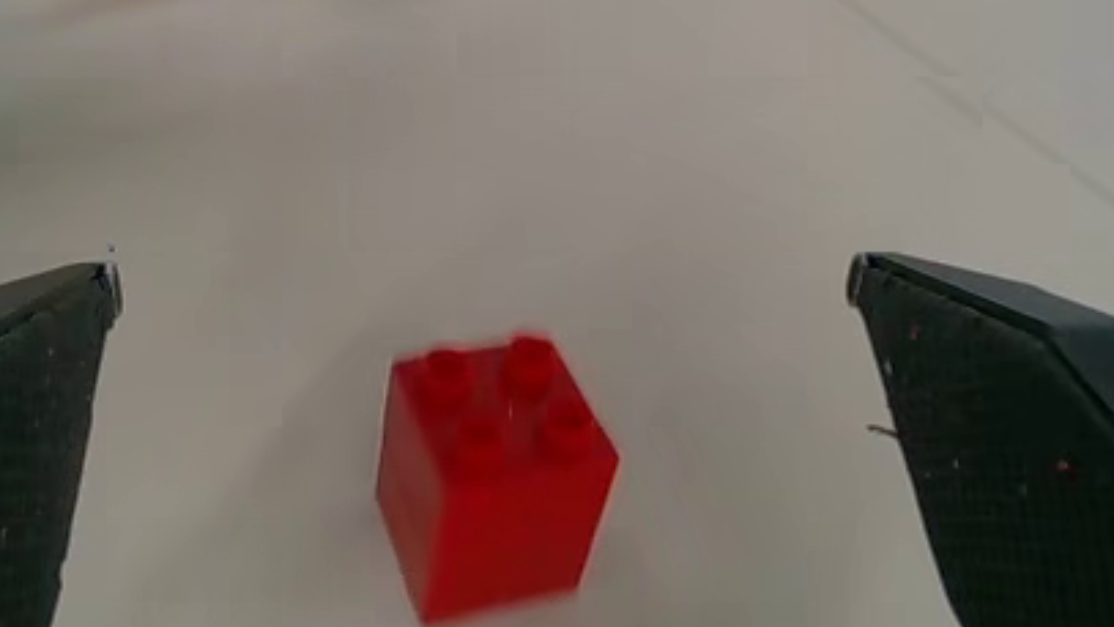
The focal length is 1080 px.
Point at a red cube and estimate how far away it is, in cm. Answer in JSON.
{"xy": [496, 466], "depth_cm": 18.4}
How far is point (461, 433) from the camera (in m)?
0.18
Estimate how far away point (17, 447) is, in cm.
7.9
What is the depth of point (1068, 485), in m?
0.07
